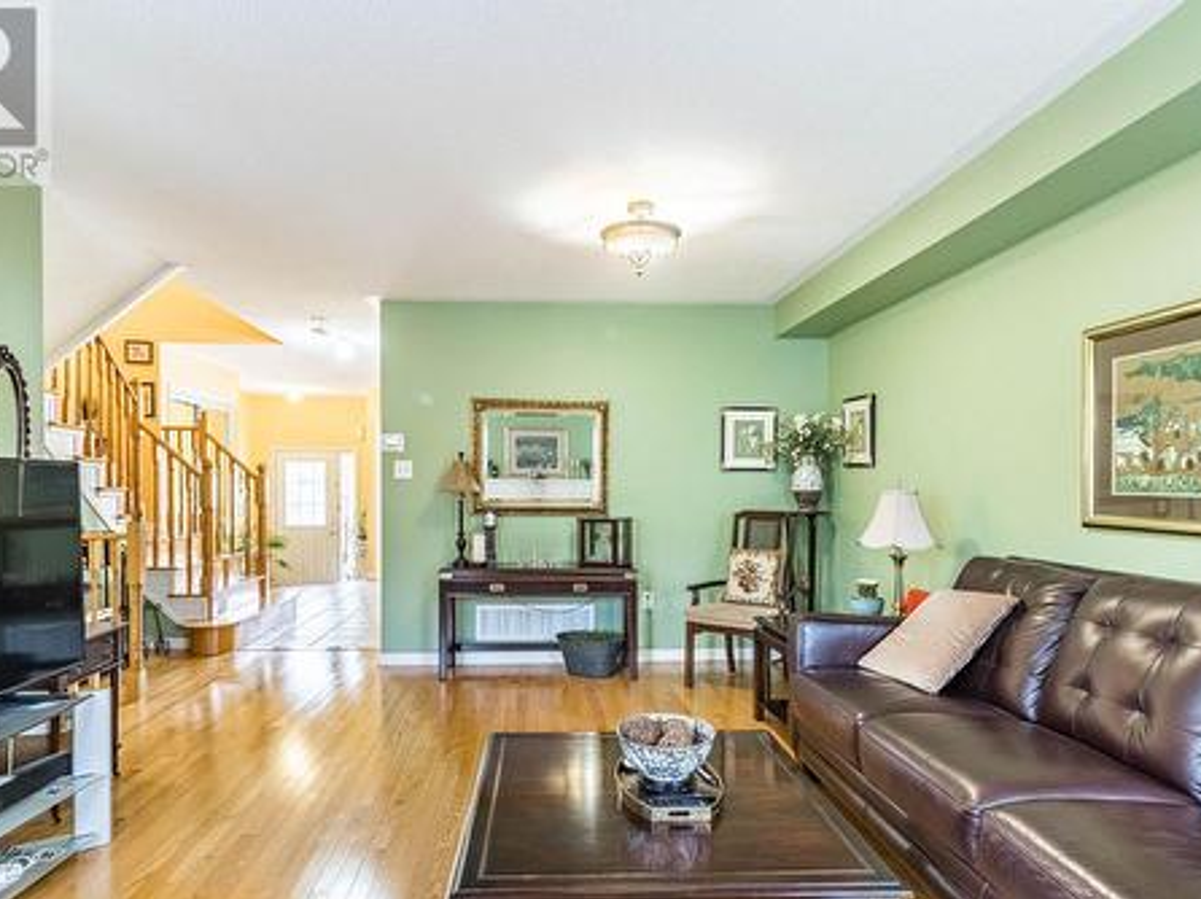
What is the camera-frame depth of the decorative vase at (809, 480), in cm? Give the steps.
Opposite edges: (807, 455), (807, 511)
Physical size across the line of sight ≈ 36.4 cm
Size in pixels = 511 − 455 = 56 px
Focal length ≈ 770 px
Depth = focal length × physical size ÷ size in pixels = 770 × 36.4 ÷ 56 = 500.5 cm
